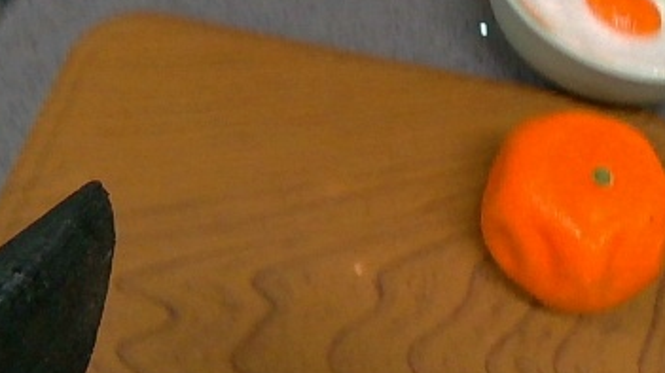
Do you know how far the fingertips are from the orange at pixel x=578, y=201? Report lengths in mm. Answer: 177 mm
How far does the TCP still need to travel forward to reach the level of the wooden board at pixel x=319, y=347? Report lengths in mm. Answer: 116 mm
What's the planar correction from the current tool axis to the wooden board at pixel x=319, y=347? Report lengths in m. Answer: 0.023 m to the left, 0.163 m down
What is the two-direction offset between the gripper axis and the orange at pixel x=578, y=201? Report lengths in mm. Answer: 69 mm to the right, 103 mm down
